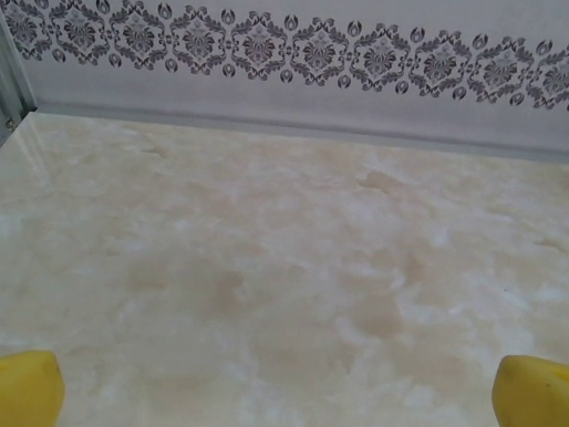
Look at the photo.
<question>Depth check: which is nearer the camera, point column 242, row 322 or point column 179, row 77?</question>
<answer>Point column 242, row 322</answer>
<question>Depth check: which is nearer the camera, point column 276, row 378 or point column 31, row 419?</question>
<answer>Point column 31, row 419</answer>
<question>Depth check: which is nearer the camera, point column 280, row 285 or point column 20, row 141?</question>
<answer>Point column 280, row 285</answer>
<question>From where this photo was taken, how far away is point column 283, row 24? Use mm. A rough figure will do.</question>
<answer>411mm</answer>
<question>I need the actual distance from point column 31, row 419 to point column 242, row 322, not the on-screen one. Use mm. A rough figure will do.</question>
<answer>225mm</answer>
